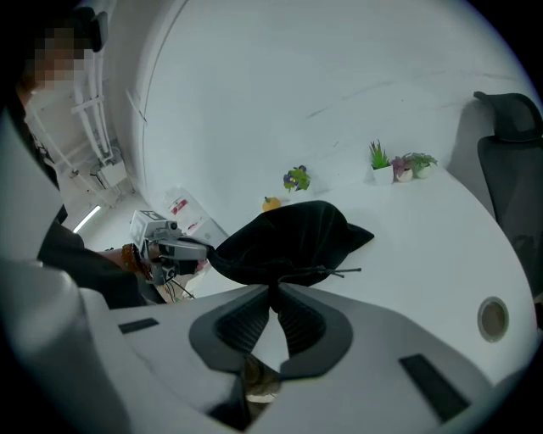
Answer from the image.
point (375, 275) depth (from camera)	189 millimeters
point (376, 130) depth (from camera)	306 millimeters
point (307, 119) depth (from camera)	395 millimeters
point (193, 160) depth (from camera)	853 millimeters
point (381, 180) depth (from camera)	352 millimeters
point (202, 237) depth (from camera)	1213 millimeters
